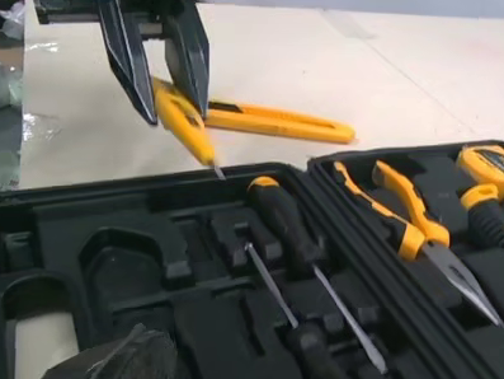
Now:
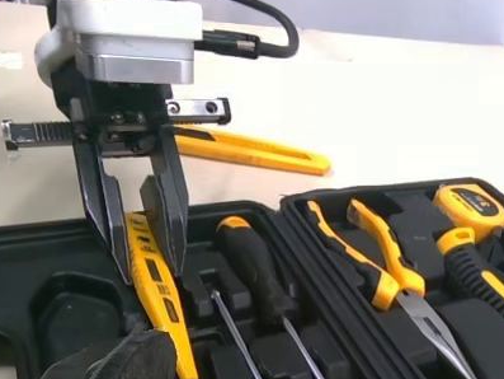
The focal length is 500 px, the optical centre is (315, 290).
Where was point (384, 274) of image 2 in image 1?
[409, 226]
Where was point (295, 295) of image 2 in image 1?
[324, 246]
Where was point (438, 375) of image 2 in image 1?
[464, 315]
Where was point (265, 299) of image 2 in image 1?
[296, 249]
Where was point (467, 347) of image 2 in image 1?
[492, 291]
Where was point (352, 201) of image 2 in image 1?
[377, 163]
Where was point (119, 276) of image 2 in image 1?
[159, 231]
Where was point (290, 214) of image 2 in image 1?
[317, 174]
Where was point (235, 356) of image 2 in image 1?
[269, 300]
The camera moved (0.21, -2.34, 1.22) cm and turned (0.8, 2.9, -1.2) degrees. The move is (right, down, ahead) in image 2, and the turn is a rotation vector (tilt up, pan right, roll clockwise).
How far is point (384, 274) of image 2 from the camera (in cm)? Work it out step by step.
In image 1: (409, 226)
Lens distortion: small
Without the rotation = (409, 226) rotated by (-0.8, -2.9, 1.2) degrees = (384, 235)
Shift in y = 235 - 274 = -39 px
Pixels from centre = 235 - 290 = -55 px
Depth = (focal length × move down - pixels from centre × move ahead) / shift = (500 × (-2.34) - (-55) × 1.22) / (-39) = (-1170 - (-67.1)) / (-39) = -1102.9 / (-39) = 28.3 cm
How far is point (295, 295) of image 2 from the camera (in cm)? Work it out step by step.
In image 1: (324, 246)
Lens distortion: small
Without the rotation = (324, 246) rotated by (-0.8, -2.9, 1.2) degrees = (300, 253)
Shift in y = 253 - 295 = -42 px
Pixels from centre = 253 - 290 = -37 px
Depth = (focal length × move down - pixels from centre × move ahead) / shift = (500 × (-2.34) - (-37) × 1.22) / (-42) = (-1170 - (-45.14)) / (-42) = -1124.86 / (-42) = 26.8 cm
